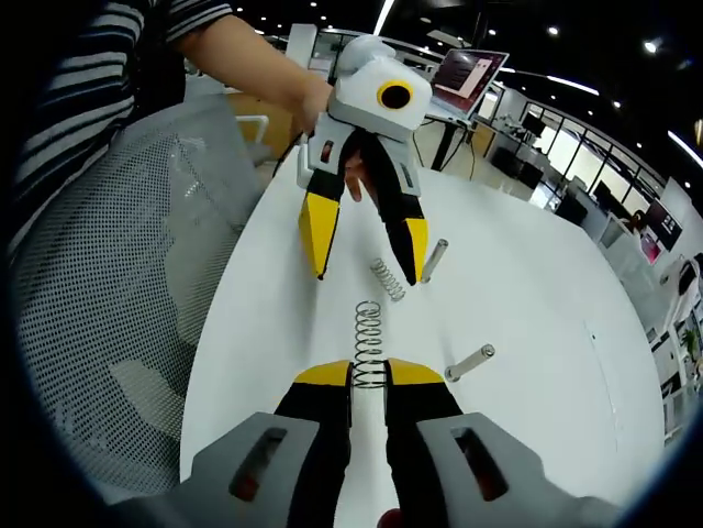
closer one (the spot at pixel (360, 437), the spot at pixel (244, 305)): the spot at pixel (360, 437)
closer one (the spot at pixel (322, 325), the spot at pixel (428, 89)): the spot at pixel (428, 89)
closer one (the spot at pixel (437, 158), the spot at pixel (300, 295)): the spot at pixel (300, 295)
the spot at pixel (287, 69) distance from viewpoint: 0.182 m
